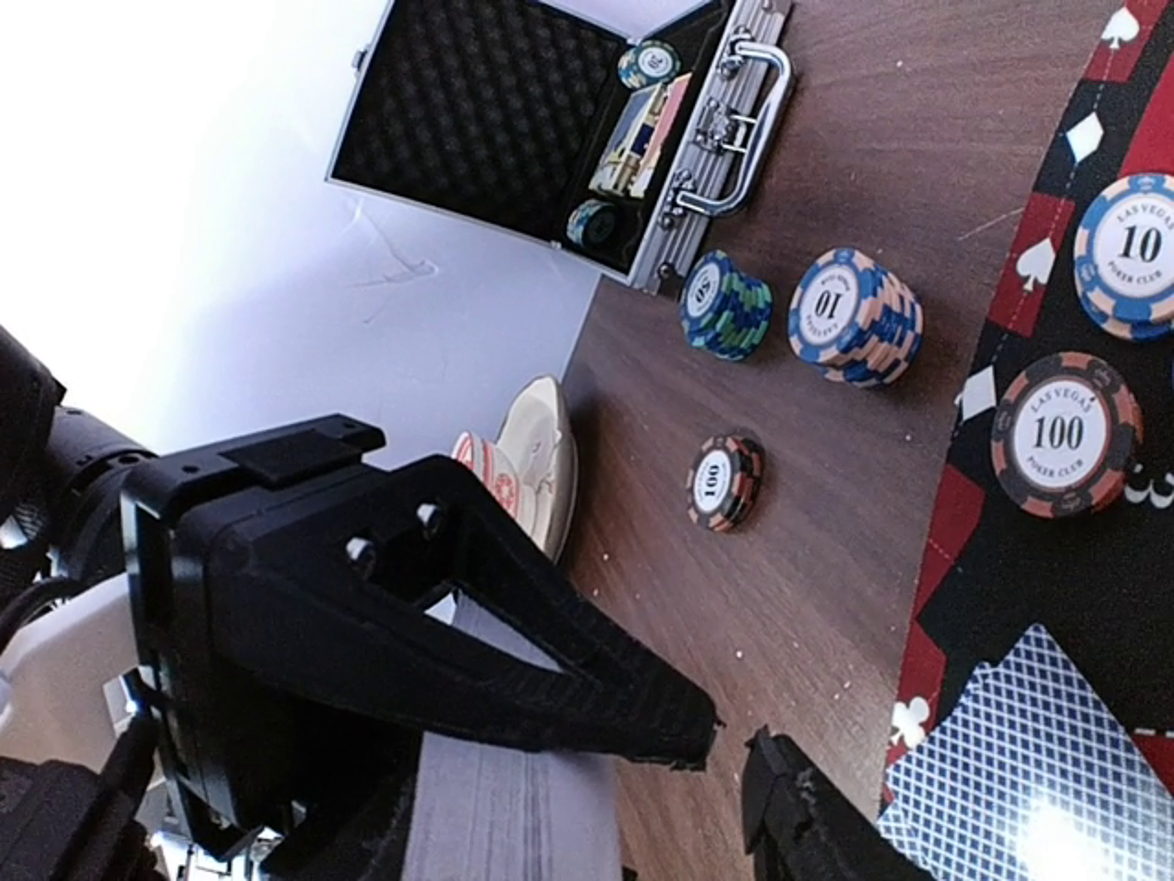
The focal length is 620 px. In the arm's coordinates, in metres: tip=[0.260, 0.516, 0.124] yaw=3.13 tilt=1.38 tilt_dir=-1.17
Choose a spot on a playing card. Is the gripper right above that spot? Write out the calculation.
Playing card: at (1030, 784)
Going straight down, the gripper lands at: (606, 769)
Error right in the image ≈ 0.018 m
Error up in the image ≈ -0.013 m
Image right, in the arm's axes = (cos(yaw), sin(yaw)) = (cos(3.13), sin(3.13)) = (-1.000, 0.012)
Image up, in the arm's axes = (-sin(yaw), cos(yaw)) = (-0.012, -1.000)
Move = error right * image right + error up * image up = 0.018 * (-1.000, 0.012) + (-0.013) * (-0.012, -1.000) = (-0.018, 0.013) m
New position = tip + move = (0.260, 0.516) + (-0.018, 0.013) = (0.242, 0.529) m
Distance to move = sqrt((-0.018)^2 + 0.013^2) = 0.022 m
Lined up (within 0.02 m)? 0.022 >= 0.02, so no
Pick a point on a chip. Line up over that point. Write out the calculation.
Chip: at (1066, 435)
Going straight down, the gripper lands at: (606, 769)
Error right in the image ≈ 0.061 m
Error up in the image ≈ 0.056 m
Image right, in the arm's axes = (cos(yaw), sin(yaw)) = (cos(3.13), sin(3.13)) = (-1.000, 0.012)
Image up, in the arm's axes = (-sin(yaw), cos(yaw)) = (-0.012, -1.000)
Move = error right * image right + error up * image up = 0.061 * (-1.000, 0.012) + 0.056 * (-0.012, -1.000) = (-0.062, -0.055) m
New position = tip + move = (0.260, 0.516) + (-0.062, -0.055) = (0.198, 0.461) m
Distance to move = sqrt((-0.062)^2 + (-0.055)^2) = 0.083 m
Lined up to begin with (within 0.02 m)? 0.083 >= 0.02, so no
